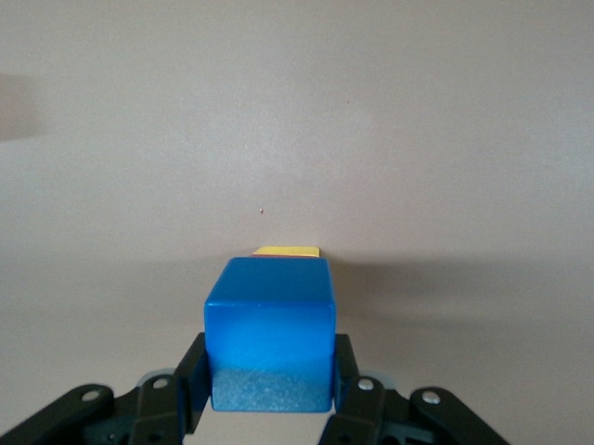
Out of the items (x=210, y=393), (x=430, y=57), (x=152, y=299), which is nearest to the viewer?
(x=210, y=393)

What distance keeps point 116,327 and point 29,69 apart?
9.43 inches

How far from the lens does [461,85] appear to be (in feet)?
0.943

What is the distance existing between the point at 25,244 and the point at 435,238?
1.179 feet

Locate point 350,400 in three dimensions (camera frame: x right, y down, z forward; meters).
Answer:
(0.015, 0.053, 0.107)

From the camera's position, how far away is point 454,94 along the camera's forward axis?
0.288 metres

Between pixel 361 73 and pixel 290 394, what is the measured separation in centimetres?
25.0

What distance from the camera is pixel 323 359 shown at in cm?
13.1

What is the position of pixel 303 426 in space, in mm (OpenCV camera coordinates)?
(3, 177, 311)

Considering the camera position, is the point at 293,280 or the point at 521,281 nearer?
the point at 293,280

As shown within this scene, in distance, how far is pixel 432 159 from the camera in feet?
0.958

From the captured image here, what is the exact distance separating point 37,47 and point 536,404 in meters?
0.523

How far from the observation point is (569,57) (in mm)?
281

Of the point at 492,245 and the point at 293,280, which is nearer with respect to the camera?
the point at 293,280

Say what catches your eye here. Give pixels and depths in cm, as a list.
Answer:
- blue block [270,335]: 12.9 cm

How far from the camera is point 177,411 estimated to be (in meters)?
0.103

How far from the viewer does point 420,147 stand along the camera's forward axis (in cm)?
29.2

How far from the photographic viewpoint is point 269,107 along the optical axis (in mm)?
298
